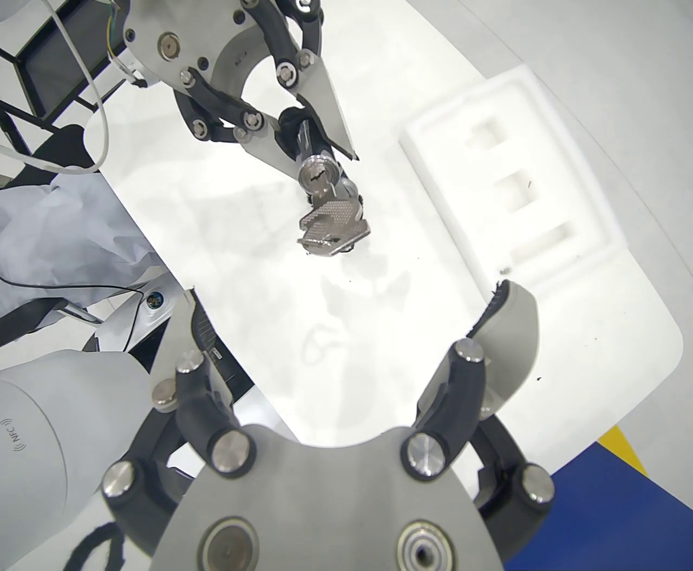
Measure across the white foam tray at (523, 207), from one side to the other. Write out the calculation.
Actual span ~ 21.9 cm
Opposite edges: (446, 224), (580, 151)
Span in the image = sqrt((580 - 446)**2 + (224 - 151)**2) = 153 px
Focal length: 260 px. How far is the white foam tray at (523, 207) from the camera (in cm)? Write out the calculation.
Distance = focal length * actual span / span in the image = 260 * 21.9 / 153 = 37.2 cm
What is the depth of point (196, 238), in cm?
43.9
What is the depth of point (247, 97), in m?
0.420
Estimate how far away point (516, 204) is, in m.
0.361
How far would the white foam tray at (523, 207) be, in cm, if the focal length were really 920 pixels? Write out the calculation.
Distance = focal length * actual span / span in the image = 920 * 21.9 / 153 = 131.7 cm
